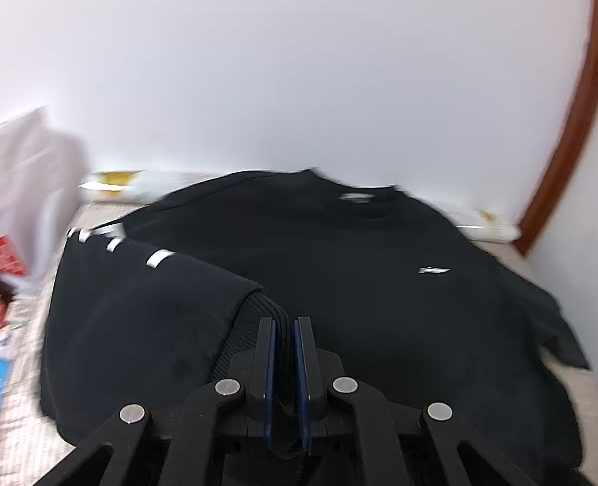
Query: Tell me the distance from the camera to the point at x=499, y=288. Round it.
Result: 44cm
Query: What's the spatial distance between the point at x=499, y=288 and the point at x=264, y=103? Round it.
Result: 49cm
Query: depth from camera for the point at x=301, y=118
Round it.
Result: 45cm
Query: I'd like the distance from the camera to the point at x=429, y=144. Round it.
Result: 51cm
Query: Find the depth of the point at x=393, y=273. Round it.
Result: 42cm
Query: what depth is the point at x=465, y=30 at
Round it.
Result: 38cm
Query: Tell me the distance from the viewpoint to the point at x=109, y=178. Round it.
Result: 40cm
